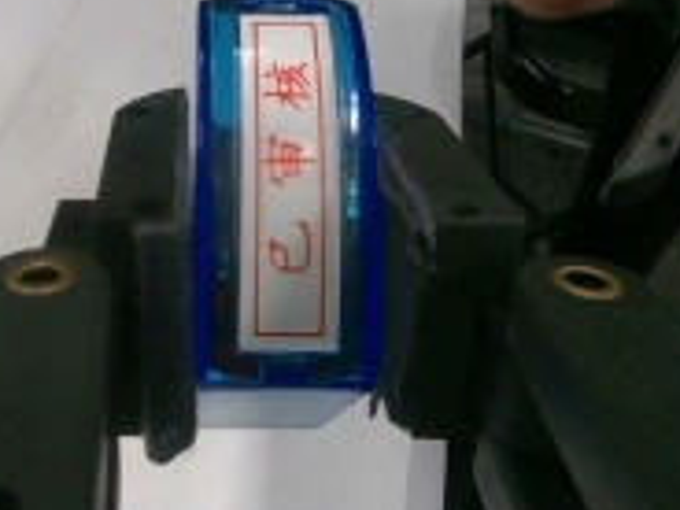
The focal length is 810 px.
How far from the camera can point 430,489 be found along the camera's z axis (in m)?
0.287

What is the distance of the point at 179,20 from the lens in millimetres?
394

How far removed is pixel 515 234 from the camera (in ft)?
0.289

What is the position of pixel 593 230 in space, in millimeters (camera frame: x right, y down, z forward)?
(148, -15, 508)

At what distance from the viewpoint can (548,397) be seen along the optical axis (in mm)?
76

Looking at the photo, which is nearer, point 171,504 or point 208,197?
point 208,197

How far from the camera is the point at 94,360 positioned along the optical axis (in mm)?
66

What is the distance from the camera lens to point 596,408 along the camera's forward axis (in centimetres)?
6.8

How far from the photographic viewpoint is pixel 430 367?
9.3cm

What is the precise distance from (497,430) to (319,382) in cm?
2.0

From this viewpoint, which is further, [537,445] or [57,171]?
[57,171]

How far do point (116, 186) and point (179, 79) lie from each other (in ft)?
0.970

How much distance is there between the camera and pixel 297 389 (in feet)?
0.312

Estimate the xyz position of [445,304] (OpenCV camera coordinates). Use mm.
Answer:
(11, 5, 90)

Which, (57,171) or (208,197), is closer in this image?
(208,197)

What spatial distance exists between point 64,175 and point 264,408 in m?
0.241

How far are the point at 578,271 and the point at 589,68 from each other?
2.806 feet

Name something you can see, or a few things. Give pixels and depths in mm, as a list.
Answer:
- blue stamp [282,216]: 94 mm
